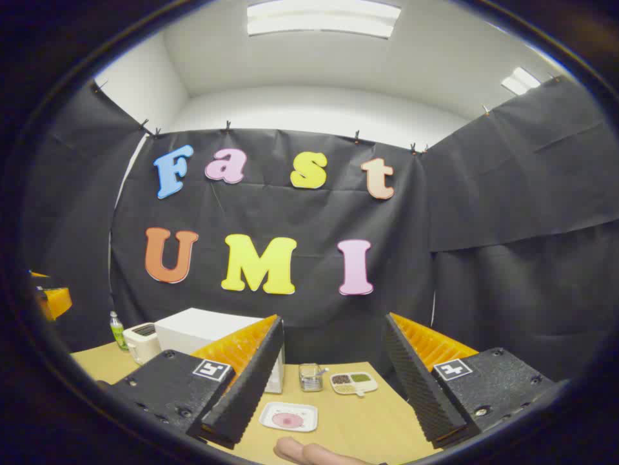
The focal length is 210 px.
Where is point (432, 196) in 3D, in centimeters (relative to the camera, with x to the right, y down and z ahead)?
(68.7, -23.5, 100.2)

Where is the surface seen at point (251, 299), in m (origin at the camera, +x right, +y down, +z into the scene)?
(-0.275, 0.349, 0.885)

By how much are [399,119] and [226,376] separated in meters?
2.18

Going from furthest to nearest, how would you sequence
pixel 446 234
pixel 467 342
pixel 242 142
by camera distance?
pixel 242 142 > pixel 446 234 > pixel 467 342

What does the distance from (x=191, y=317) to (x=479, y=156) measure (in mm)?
1506

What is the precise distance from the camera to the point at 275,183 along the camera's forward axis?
1027 millimetres

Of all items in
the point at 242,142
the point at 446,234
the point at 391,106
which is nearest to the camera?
the point at 446,234

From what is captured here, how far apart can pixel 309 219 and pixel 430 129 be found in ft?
5.85

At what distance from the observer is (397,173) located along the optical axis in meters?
1.09

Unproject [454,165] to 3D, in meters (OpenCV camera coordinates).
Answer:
(0.763, -0.416, 0.852)

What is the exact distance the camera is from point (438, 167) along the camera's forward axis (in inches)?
38.28

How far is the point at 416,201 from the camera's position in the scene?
103.2cm

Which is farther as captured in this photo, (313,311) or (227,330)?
(313,311)

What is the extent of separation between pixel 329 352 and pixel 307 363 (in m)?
0.13

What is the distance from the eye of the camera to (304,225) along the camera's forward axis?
0.99 meters

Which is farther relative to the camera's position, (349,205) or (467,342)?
(349,205)

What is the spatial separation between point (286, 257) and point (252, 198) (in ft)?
1.22

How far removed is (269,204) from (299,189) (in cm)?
17.5

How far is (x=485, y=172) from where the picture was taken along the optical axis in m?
0.65

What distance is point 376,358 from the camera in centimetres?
82.2

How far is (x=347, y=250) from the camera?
958 mm

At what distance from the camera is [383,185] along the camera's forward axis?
105.7 centimetres

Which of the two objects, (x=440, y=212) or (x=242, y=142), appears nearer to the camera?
(x=440, y=212)
